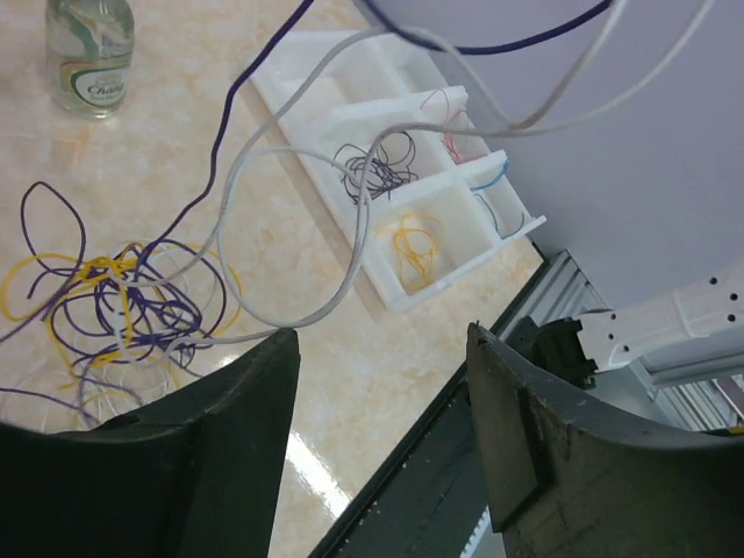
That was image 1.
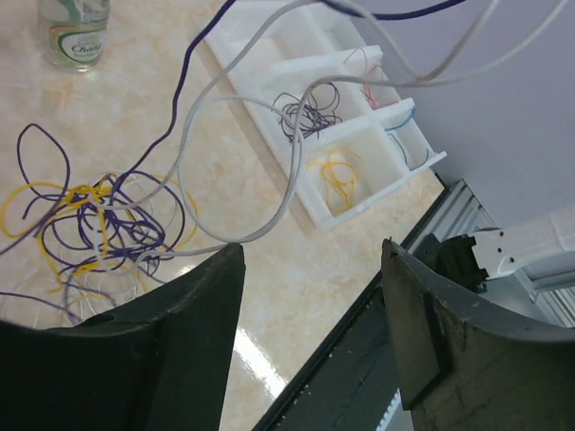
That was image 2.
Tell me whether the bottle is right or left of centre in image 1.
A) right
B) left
B) left
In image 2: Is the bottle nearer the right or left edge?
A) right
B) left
B) left
